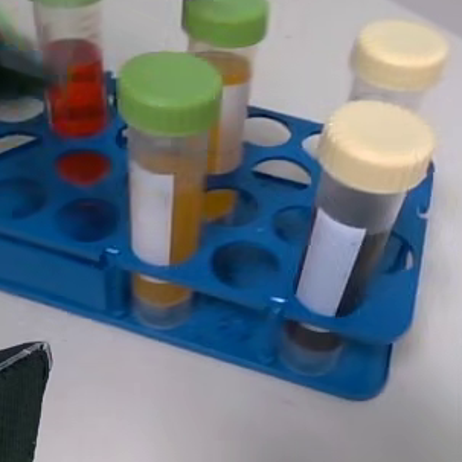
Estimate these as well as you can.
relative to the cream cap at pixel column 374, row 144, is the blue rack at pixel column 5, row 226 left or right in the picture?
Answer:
left
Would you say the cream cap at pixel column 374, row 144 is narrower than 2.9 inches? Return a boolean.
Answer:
true
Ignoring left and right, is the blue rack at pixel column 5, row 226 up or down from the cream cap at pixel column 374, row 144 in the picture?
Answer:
down
